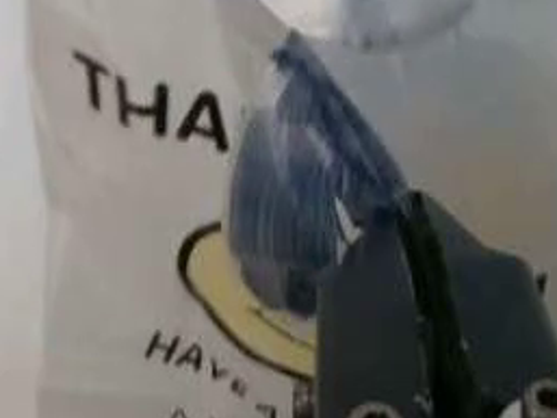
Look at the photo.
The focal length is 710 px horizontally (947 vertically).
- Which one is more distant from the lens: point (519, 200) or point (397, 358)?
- Point (519, 200).
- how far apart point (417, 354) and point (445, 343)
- 0.6 cm.
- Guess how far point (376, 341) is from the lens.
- 10.6 cm.
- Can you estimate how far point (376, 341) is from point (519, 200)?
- 29.7 cm.
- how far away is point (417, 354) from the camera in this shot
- 10.2 cm.
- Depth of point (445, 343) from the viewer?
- 10.6 cm.
